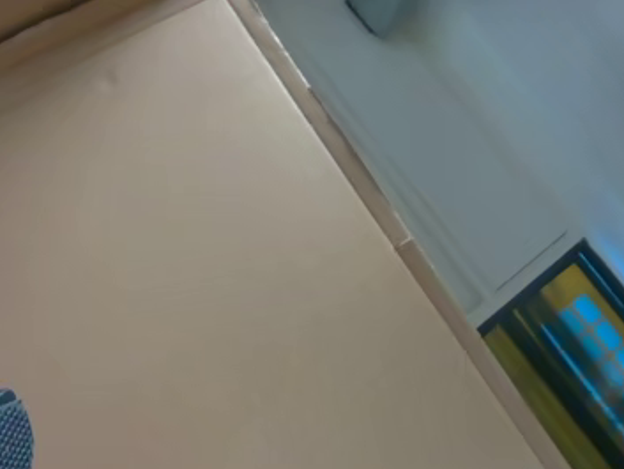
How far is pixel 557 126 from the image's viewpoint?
8.460ft

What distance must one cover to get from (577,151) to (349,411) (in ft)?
7.312

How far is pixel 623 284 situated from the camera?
2.846 metres

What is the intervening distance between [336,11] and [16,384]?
2.620 meters

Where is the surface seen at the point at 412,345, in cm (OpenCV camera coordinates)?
(14.8, 16.2, 83.1)

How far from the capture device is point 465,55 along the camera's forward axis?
2.770m

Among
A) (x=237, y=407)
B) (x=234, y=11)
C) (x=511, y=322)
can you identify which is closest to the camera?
(x=237, y=407)

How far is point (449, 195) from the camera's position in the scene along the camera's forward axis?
2.841 metres

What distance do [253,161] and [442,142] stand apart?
7.183 ft

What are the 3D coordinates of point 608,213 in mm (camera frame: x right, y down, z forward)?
(1423, -100, 2639)

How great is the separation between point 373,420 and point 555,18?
206.4 cm

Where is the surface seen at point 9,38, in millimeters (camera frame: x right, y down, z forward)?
(-395, -258, 771)

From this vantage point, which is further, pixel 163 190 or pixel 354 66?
pixel 354 66

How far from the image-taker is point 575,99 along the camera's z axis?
241.1cm

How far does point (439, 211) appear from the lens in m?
2.824

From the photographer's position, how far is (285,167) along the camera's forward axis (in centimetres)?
86.1

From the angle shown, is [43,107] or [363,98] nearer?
[43,107]

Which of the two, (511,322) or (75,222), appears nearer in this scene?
(75,222)

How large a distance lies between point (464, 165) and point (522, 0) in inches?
33.21

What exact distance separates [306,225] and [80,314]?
1.068 ft

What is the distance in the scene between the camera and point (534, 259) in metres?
2.831

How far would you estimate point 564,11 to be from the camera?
2203mm

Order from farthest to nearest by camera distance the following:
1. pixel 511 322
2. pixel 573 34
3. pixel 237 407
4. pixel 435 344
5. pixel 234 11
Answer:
pixel 511 322 → pixel 573 34 → pixel 234 11 → pixel 435 344 → pixel 237 407
